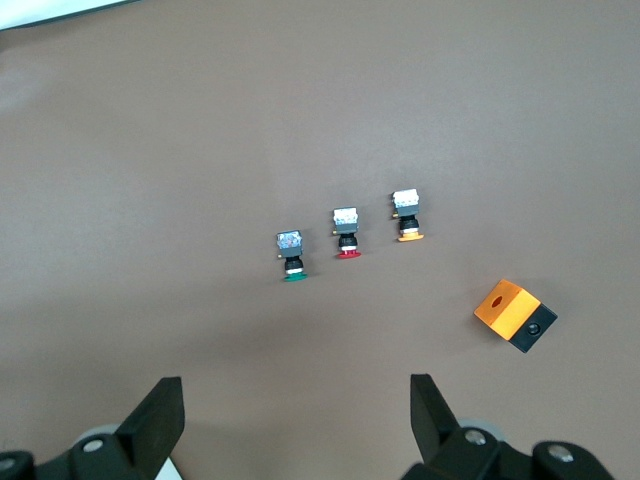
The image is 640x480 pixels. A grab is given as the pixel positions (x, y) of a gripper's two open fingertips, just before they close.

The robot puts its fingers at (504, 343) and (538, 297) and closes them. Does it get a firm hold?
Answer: Yes

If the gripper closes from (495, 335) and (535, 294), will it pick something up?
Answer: Yes

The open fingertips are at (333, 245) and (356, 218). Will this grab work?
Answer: No

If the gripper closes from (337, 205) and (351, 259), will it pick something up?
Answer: Yes

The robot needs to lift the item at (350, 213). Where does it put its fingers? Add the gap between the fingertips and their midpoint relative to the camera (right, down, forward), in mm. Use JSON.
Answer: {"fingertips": [[327, 234], [362, 230]], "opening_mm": 57, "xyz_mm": [36, -14, 616]}

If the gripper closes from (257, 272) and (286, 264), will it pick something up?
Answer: No

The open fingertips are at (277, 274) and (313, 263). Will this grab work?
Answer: Yes

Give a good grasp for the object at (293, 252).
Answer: [[277, 256], [310, 252]]

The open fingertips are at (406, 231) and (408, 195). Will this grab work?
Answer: No

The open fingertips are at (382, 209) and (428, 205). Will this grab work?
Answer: Yes

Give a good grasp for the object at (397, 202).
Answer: [[390, 217], [424, 212]]

